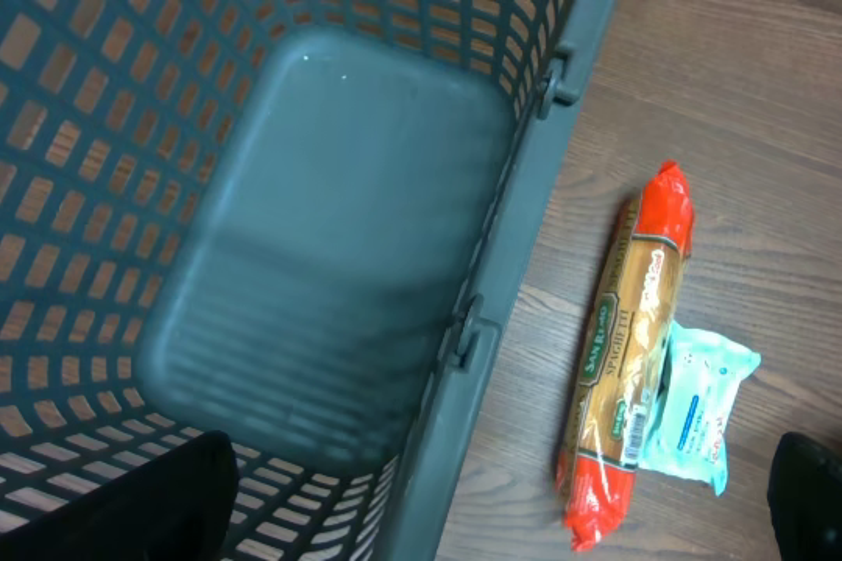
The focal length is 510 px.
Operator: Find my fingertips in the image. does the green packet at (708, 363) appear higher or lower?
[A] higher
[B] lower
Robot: A
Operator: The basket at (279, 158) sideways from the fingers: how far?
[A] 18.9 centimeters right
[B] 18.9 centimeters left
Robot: B
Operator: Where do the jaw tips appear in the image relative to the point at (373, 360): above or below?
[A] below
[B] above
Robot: A
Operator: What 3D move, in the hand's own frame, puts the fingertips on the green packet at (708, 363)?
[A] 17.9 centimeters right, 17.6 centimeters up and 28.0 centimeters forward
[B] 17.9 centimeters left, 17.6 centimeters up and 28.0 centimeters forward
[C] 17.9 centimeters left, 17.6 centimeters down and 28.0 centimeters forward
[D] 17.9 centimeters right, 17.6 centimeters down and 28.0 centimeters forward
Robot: D
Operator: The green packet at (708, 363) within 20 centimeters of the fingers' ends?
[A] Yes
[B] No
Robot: B
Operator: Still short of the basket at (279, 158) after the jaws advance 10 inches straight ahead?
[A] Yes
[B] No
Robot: A
